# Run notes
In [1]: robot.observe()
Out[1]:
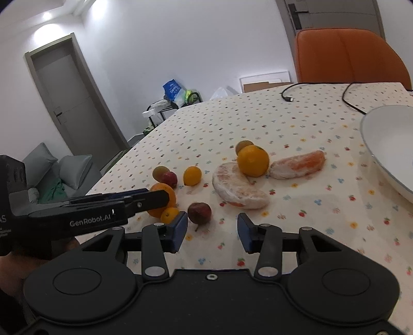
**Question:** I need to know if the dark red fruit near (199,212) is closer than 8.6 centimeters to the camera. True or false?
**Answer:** False

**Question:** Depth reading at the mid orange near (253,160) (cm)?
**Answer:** About 21.5 centimeters.

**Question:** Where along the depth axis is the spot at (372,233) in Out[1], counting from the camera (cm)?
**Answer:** About 11.8 centimeters from the camera.

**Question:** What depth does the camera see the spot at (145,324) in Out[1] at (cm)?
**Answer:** Close to 3.4 centimeters.

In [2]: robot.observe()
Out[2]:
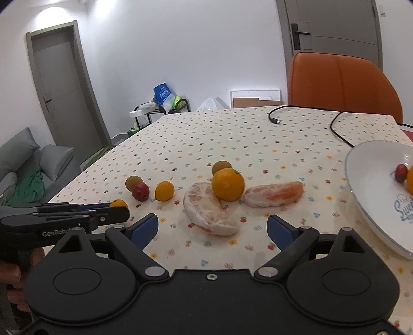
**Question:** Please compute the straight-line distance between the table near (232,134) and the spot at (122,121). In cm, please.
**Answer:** Around 255.1 centimeters, point to point.

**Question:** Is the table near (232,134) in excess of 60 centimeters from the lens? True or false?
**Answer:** False

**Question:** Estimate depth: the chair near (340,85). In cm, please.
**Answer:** Roughly 49.7 centimeters from the viewpoint.

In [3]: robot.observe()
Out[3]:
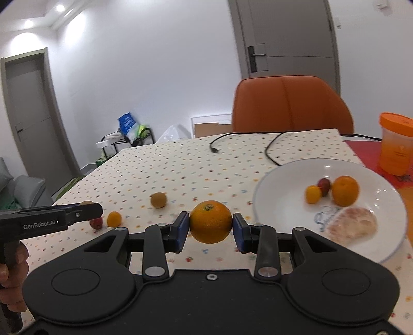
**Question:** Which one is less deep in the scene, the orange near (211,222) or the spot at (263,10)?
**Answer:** The orange near (211,222), I think.

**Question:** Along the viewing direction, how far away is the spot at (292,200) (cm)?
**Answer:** The depth is 25.2 centimeters.

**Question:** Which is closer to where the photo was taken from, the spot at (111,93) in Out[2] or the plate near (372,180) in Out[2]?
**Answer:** It looks like the plate near (372,180) in Out[2] is nearer.

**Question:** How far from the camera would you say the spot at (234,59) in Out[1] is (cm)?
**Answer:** 152.8 centimeters, roughly.

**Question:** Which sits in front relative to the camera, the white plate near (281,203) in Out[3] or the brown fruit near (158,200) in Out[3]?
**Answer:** The white plate.

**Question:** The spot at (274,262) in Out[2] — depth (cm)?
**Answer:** It's roughly 6.2 centimeters from the lens.

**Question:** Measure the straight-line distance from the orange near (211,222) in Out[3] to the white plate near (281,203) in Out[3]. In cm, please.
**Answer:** 15.3 centimeters or so.

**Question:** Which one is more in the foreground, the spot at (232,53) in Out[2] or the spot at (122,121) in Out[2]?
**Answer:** That's the spot at (232,53) in Out[2].

